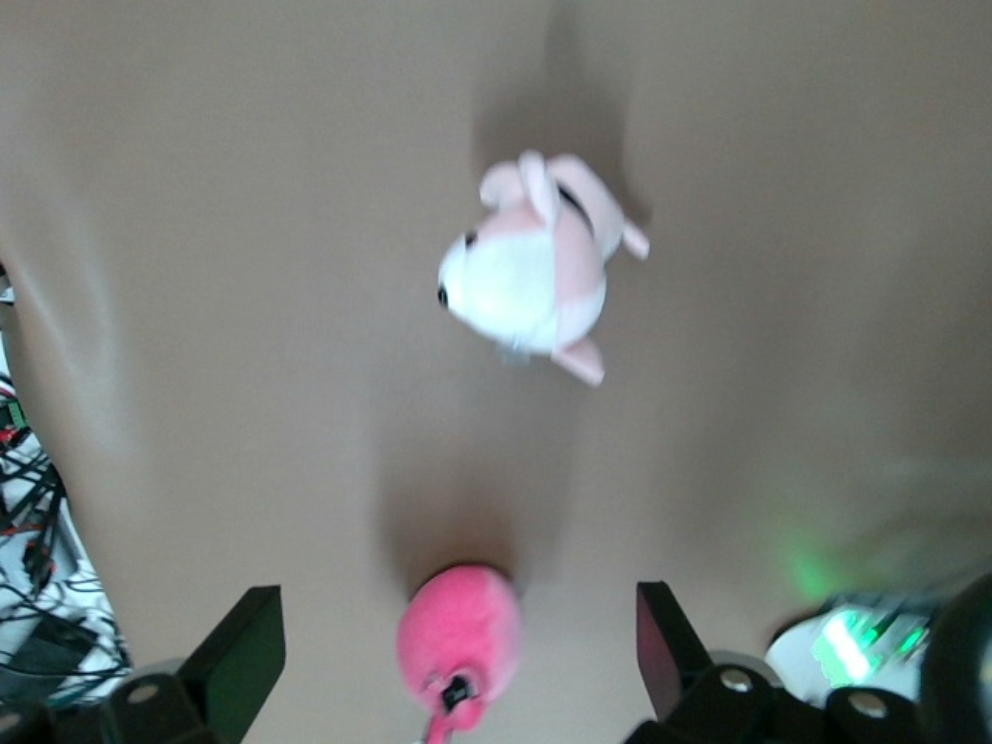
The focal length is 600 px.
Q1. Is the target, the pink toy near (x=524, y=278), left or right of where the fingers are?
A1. right

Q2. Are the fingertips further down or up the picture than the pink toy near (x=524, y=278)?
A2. down

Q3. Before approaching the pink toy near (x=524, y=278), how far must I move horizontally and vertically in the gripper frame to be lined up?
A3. right: 2.9 centimetres; up: 9.5 centimetres

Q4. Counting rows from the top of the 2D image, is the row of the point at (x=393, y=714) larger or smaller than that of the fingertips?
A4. larger

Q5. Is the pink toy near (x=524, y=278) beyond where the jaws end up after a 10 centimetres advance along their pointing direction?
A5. yes

